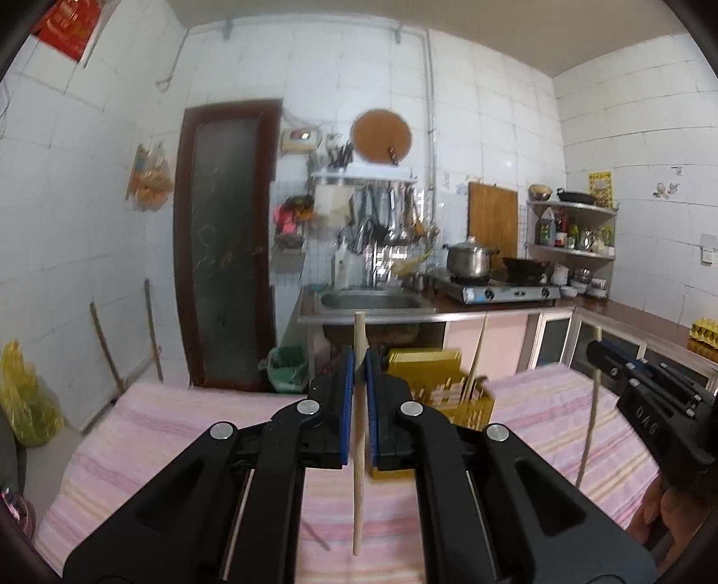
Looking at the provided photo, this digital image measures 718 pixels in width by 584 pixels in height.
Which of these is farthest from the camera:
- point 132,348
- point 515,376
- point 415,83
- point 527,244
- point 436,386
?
point 527,244

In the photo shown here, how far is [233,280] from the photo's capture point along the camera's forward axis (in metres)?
1.55

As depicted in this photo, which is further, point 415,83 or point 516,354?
point 415,83

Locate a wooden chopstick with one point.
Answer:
[358, 449]

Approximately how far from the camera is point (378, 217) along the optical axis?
1.50 metres

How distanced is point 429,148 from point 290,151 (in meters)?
0.85

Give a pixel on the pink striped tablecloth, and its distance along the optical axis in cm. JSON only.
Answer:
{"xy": [180, 431], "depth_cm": 33.9}

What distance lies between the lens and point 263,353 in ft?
5.41

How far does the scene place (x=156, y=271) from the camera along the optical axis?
56.24 inches

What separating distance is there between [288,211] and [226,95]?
915mm

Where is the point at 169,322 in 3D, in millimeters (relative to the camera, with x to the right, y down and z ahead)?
(-1246, 241, 1501)

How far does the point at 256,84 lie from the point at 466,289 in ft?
5.62

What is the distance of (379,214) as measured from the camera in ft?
4.93

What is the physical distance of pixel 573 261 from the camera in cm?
170.7

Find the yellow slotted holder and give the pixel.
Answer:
[449, 395]

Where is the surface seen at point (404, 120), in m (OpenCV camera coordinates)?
(0.281, -1.021, 1.480)

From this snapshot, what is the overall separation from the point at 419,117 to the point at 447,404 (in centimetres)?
173.4

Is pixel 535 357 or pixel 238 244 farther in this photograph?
pixel 238 244

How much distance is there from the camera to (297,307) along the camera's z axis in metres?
1.61

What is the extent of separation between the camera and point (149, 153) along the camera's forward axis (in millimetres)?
1231
